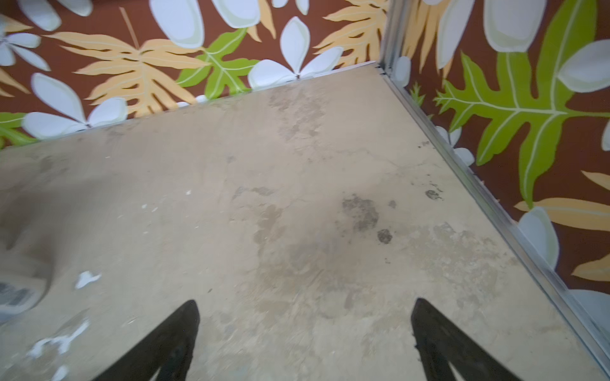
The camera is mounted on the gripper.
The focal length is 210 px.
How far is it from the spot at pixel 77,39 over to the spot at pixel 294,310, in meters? Straight-line distance, the spot at pixel 77,39 to the spot at pixel 294,310: 0.567 meters.
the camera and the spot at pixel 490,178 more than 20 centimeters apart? yes
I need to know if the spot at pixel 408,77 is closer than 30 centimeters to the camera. no
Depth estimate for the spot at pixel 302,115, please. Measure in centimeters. The spot at pixel 302,115 has a depth from the camera of 42.6 centimeters.
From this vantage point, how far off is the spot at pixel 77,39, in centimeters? The range from the camera to the spot at pixel 77,39 is 38.5 centimeters.
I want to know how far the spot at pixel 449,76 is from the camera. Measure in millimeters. Seen from the camera, the spot at pixel 449,76 lies at a depth of 379 millimeters.
